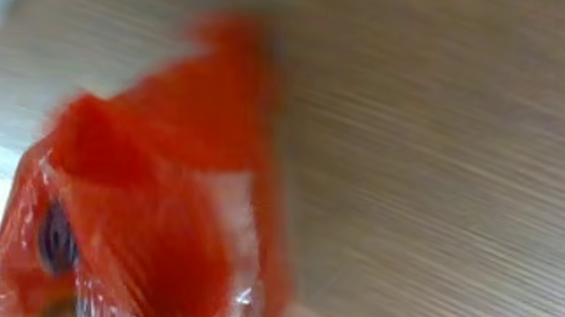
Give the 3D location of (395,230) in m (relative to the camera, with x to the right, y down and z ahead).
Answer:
(0.033, 0.022, 0.181)

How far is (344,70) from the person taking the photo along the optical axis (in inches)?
6.84

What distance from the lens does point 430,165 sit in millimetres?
173

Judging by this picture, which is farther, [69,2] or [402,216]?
[69,2]

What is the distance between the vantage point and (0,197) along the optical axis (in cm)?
24.0

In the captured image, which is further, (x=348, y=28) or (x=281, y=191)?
(x=281, y=191)

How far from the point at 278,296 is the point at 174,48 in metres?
0.093

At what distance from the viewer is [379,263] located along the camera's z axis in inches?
7.30

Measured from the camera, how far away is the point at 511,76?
16.0 cm

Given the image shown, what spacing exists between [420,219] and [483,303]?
1.18 inches

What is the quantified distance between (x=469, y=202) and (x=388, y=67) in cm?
4.4

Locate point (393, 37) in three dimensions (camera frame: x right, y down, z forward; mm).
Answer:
(30, -34, 167)

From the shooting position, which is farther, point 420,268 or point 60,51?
point 60,51

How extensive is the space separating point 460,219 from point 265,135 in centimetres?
6.3

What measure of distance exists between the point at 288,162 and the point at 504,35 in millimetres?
70

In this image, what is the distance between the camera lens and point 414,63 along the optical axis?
0.167 metres

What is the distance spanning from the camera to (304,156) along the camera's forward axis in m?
0.185

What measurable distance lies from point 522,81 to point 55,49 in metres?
0.157

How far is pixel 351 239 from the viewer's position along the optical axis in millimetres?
187

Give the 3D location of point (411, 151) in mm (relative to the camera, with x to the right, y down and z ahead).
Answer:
(36, -2, 173)

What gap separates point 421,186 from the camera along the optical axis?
0.175 metres
